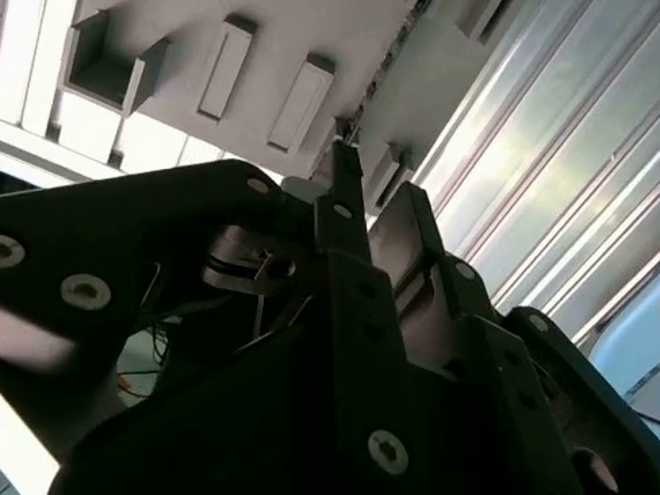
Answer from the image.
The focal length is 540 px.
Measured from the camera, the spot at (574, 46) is 29 cm away.
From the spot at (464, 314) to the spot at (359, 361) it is 4 cm.
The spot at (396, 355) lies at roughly 9 cm from the camera.
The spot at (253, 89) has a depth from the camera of 30 cm.
